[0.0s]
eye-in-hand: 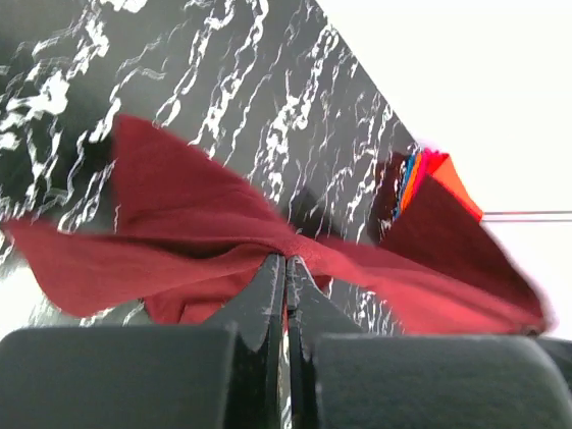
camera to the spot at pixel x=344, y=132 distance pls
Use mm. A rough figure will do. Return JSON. {"result_mm": 712}
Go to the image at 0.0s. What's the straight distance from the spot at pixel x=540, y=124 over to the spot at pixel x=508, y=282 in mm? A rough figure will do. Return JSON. {"result_mm": 612}
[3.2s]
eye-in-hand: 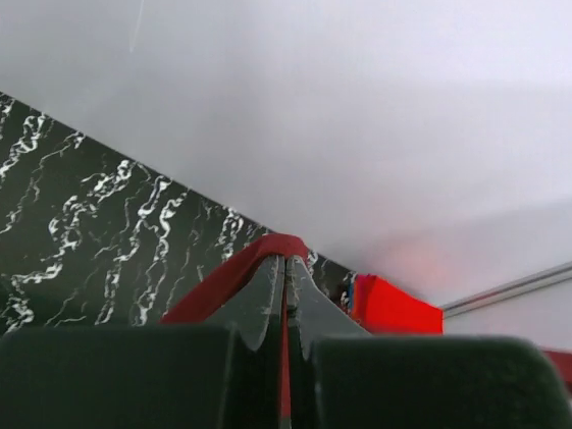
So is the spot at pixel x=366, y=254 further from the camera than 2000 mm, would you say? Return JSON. {"result": false}
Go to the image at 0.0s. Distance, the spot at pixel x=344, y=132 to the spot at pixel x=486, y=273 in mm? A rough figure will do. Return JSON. {"result_mm": 498}
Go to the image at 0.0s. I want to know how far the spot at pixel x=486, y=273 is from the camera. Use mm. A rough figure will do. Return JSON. {"result_mm": 251}
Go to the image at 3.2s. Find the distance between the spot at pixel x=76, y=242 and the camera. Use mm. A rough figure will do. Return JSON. {"result_mm": 638}
